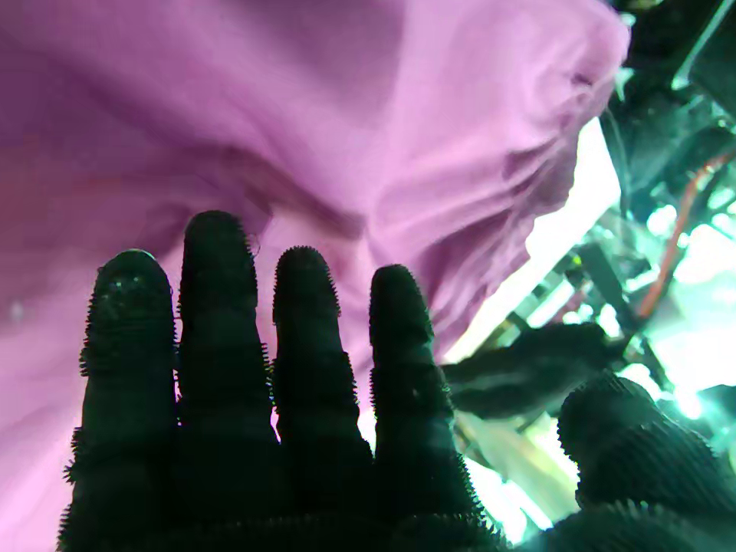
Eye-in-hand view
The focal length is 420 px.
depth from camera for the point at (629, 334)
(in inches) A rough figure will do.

12 inches.

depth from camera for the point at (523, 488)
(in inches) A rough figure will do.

55 inches.

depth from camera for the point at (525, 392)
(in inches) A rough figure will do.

12 inches.

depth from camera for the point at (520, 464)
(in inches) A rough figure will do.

59 inches.

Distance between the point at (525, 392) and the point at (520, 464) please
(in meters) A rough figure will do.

1.40 meters.

